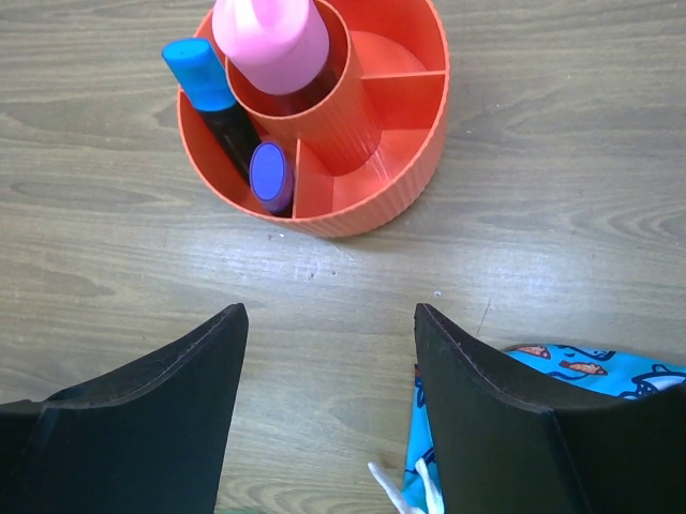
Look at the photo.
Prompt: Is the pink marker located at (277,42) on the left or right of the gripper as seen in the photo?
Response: left

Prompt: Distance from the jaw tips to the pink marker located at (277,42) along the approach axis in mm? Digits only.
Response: 86

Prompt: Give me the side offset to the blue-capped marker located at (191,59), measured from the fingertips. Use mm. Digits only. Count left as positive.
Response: +65

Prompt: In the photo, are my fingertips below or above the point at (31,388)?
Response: above

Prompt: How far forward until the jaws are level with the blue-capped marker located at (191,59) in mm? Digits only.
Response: 117

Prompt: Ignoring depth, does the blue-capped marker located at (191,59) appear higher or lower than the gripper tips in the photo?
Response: higher

